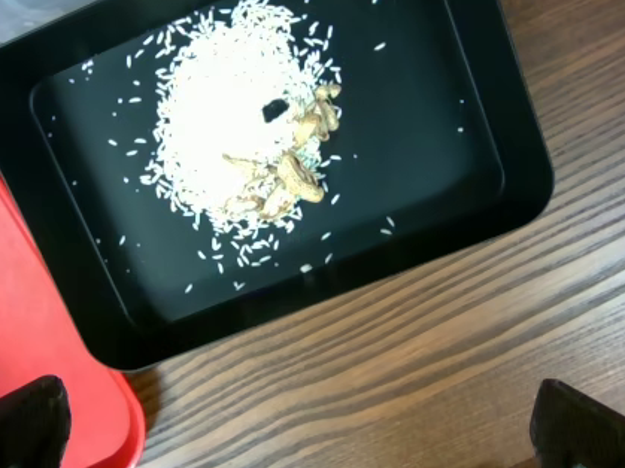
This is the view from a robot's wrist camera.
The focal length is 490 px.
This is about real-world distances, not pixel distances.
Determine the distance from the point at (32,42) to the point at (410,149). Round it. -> About 21 centimeters.
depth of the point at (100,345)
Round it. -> About 27 centimeters.
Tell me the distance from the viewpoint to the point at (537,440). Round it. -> About 10 centimeters.
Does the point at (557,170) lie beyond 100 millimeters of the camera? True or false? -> True.
